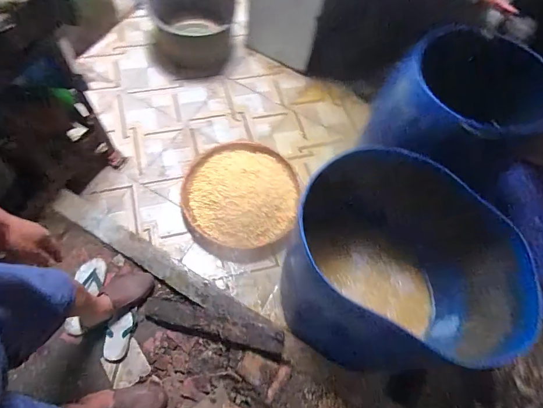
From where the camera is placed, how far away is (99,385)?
1.11m

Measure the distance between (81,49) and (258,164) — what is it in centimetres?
116.8

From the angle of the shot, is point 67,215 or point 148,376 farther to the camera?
point 67,215

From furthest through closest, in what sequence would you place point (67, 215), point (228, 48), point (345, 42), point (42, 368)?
point (345, 42) > point (228, 48) > point (67, 215) > point (42, 368)

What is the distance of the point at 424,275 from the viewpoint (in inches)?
51.88

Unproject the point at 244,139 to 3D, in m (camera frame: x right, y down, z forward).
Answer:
(-0.148, -0.336, 1.783)

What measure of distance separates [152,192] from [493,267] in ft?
4.50

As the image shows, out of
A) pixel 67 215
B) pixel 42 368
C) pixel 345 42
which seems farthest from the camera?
pixel 345 42

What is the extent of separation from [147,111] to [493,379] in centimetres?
187.7

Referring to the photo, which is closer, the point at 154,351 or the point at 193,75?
the point at 154,351

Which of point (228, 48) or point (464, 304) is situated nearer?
point (464, 304)

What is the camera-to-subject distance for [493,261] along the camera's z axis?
1.21m

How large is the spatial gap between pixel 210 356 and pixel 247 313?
0.620ft

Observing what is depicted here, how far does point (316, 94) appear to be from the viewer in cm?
197.5

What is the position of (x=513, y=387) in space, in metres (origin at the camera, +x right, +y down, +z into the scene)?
(0.830, 0.637, 1.278)

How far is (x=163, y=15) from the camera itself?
1950mm

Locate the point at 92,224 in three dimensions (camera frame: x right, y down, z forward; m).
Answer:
(-0.712, 0.082, 1.309)

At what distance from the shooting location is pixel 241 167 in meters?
1.60

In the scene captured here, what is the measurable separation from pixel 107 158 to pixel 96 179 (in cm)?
11.1

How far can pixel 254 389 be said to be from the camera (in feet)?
3.67

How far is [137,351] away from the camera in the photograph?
1177mm

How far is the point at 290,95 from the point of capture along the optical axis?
1.96m

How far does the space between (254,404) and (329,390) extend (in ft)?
0.95
